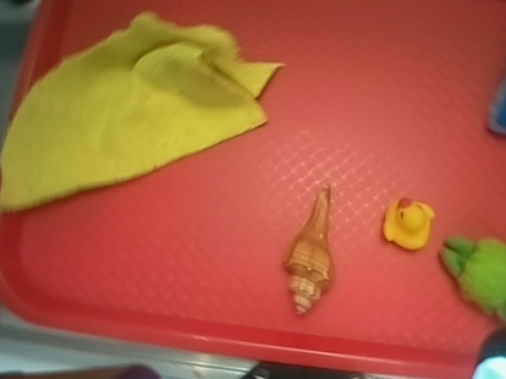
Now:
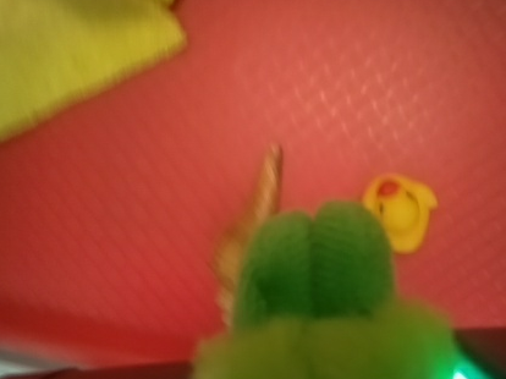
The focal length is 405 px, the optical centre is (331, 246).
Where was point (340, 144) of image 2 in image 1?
[367, 183]
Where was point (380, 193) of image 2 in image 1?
[399, 206]
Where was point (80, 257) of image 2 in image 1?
[178, 267]
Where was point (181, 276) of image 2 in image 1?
[257, 278]
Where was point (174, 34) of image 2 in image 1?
[260, 116]
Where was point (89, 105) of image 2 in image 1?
[196, 160]
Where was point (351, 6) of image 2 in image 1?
[369, 101]
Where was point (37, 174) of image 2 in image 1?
[150, 207]
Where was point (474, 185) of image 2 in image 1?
[456, 206]
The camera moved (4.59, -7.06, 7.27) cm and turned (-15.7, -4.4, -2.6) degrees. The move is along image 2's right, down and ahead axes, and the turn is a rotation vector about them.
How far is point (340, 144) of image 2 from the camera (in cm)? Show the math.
Match in image 1: (367, 183)
Lens distortion: small
Without the rotation = (367, 183) rotated by (15.7, 4.4, 2.6) degrees = (409, 62)
Disparity in y = 62 - 144 = -82 px
Pixels from centre = 62 - 246 = -184 px
Depth = (focal length · move down - pixels from centre · move ahead) / disparity = (405 · (-7.06) - (-184) · 7.27) / (-82) = (-2859.3 - (-1337.68)) / (-82) = -1521.62 / (-82) = 18.6 cm
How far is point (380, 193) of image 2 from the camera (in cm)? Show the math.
Match in image 1: (399, 206)
Lens distortion: small
Without the rotation = (399, 206) rotated by (15.7, 4.4, 2.6) degrees = (442, 90)
Disparity in y = 90 - 193 = -103 px
Pixels from centre = 90 - 246 = -156 px
Depth = (focal length · move down - pixels from centre · move ahead) / disparity = (405 · (-7.06) - (-156) · 7.27) / (-103) = (-2859.3 - (-1134.12)) / (-103) = -1725.18 / (-103) = 16.7 cm
